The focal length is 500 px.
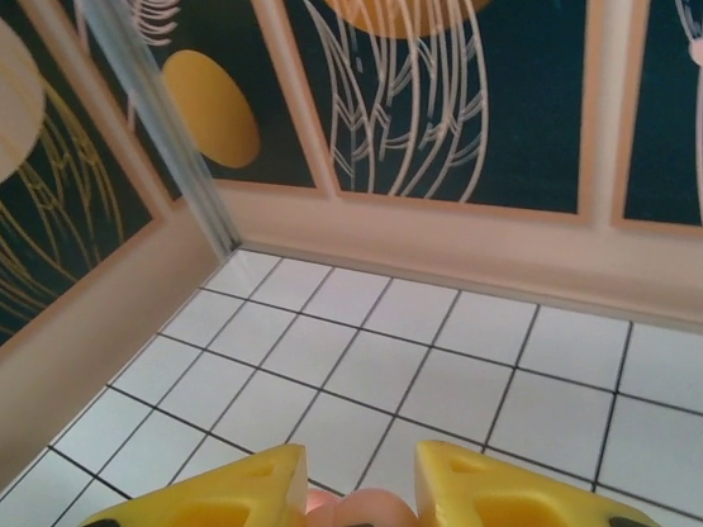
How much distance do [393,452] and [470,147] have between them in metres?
0.334

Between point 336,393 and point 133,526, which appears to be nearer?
point 133,526

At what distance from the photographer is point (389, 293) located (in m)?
0.682

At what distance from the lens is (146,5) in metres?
0.654

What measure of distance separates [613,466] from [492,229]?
0.288m

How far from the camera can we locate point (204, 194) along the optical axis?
844mm

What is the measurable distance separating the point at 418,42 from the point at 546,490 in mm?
502

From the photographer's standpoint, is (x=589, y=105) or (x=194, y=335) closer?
(x=589, y=105)

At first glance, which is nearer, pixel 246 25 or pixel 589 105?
pixel 589 105

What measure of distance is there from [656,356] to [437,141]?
1.063 feet

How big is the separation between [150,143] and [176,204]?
0.105 metres

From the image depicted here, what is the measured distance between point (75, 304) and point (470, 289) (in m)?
0.549

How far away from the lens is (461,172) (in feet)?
1.896

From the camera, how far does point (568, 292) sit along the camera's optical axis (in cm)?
59.9

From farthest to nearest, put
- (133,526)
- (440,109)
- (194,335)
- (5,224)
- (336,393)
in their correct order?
(194,335)
(5,224)
(336,393)
(440,109)
(133,526)

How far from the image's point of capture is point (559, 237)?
0.567 meters

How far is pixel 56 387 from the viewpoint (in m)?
0.681

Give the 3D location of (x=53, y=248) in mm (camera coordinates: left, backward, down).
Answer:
(401, -670, -19)

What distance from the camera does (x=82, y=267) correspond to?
0.706 meters

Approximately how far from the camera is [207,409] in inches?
23.91

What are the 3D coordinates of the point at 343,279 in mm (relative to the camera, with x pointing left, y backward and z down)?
(11, -730, 24)

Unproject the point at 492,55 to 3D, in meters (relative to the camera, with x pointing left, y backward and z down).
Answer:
(-0.132, -0.474, -0.195)

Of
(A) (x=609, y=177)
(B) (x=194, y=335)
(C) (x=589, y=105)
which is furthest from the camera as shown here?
(B) (x=194, y=335)
